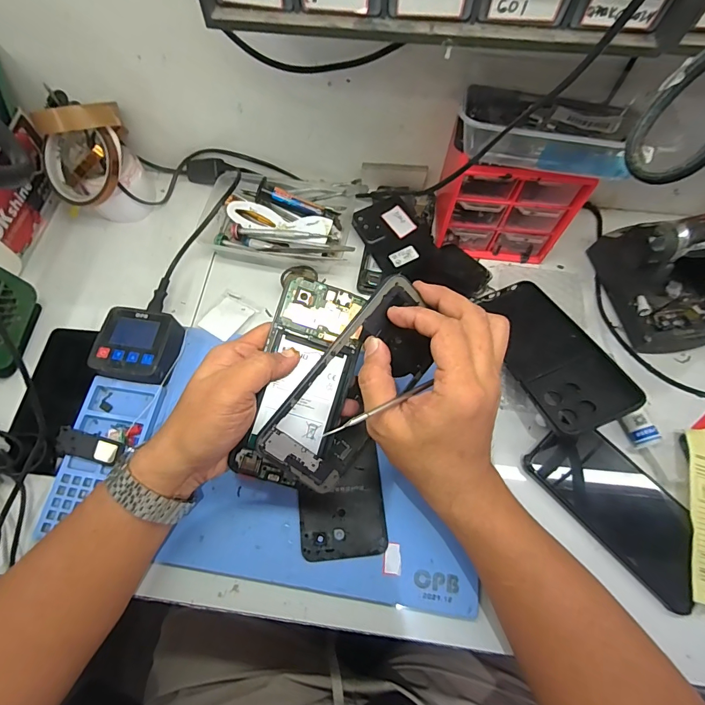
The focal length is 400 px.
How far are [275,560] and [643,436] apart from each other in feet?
1.152

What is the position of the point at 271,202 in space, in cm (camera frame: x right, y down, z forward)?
(-9.5, -17.3, 47.0)

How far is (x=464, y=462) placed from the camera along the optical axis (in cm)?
26.9

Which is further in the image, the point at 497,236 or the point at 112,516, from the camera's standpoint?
the point at 497,236

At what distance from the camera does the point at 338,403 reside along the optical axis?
1.066ft

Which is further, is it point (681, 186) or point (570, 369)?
point (681, 186)

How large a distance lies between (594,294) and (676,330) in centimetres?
8.3

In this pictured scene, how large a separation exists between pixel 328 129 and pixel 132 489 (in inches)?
16.30

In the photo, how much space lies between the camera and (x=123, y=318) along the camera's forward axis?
1.281ft

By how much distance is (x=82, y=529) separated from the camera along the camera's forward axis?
0.277 meters

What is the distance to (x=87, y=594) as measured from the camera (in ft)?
0.916

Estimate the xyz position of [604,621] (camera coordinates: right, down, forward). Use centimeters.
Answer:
(16.7, 18.0, 26.9)

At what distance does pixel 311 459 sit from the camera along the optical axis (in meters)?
0.298

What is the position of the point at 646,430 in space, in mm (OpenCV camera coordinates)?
(270, 73, 378)

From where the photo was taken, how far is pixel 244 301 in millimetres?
447

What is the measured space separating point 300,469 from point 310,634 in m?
0.375

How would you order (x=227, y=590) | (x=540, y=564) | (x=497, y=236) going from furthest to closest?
(x=497, y=236), (x=227, y=590), (x=540, y=564)

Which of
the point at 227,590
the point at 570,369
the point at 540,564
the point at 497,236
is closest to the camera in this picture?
the point at 540,564

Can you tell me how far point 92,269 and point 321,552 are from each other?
40.2 cm

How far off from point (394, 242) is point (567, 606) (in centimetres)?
37.2

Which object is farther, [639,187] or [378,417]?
[639,187]

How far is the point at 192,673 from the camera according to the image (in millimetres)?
437

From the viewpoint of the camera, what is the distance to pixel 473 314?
0.927 ft
